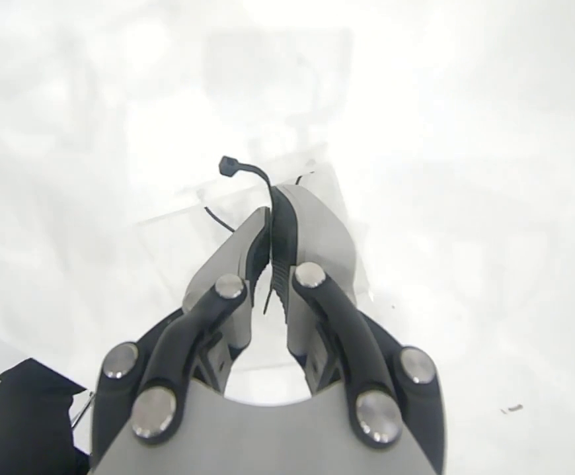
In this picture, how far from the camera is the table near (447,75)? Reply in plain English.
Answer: I'd say 12.3 centimetres.
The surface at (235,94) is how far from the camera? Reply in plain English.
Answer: Roughly 13.6 centimetres from the viewpoint.
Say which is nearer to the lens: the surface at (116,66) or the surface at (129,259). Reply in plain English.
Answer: The surface at (116,66) is nearer.
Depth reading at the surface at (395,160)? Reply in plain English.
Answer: It's roughly 14.2 centimetres from the lens.
